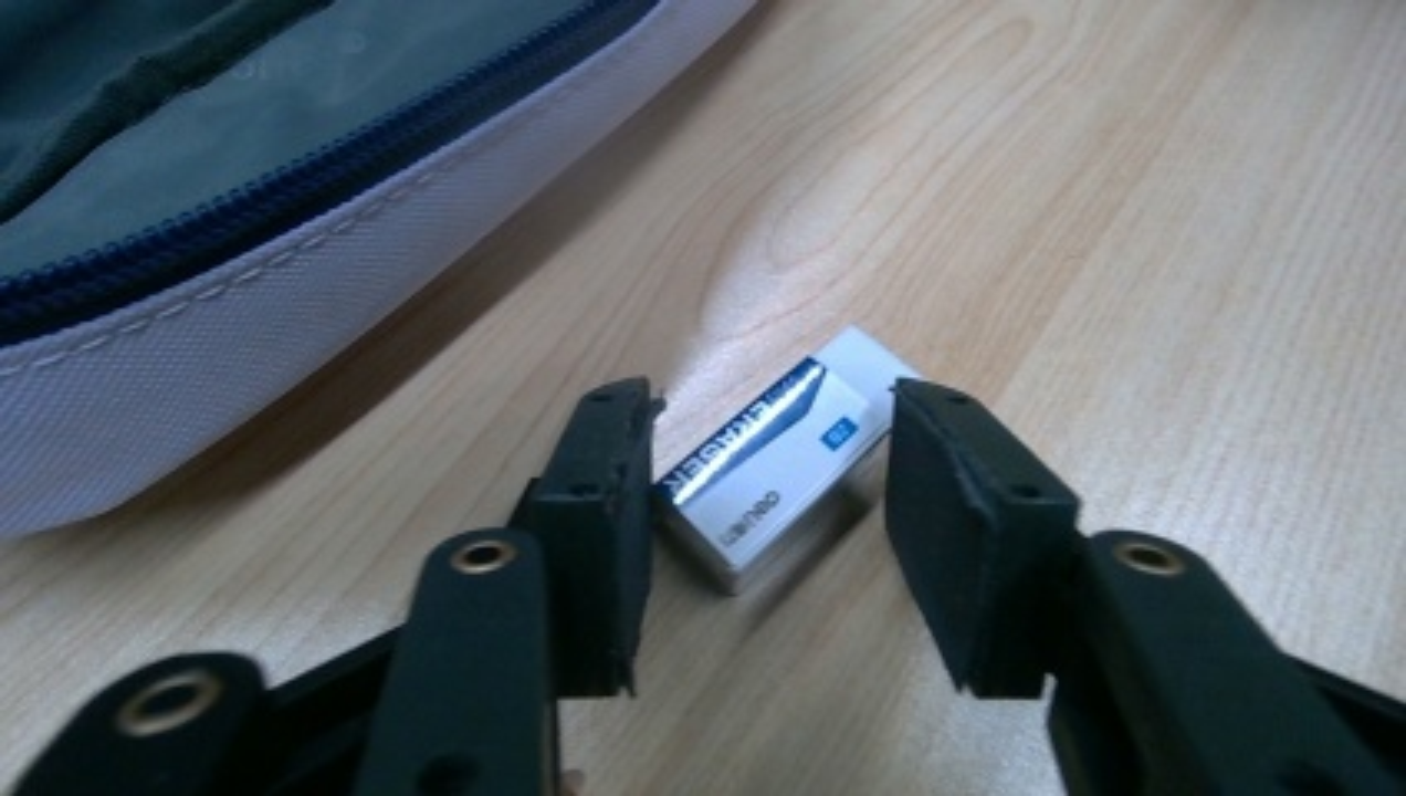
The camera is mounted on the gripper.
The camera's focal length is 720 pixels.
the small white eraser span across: 1.8 centimeters
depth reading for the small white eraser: 10.4 centimeters
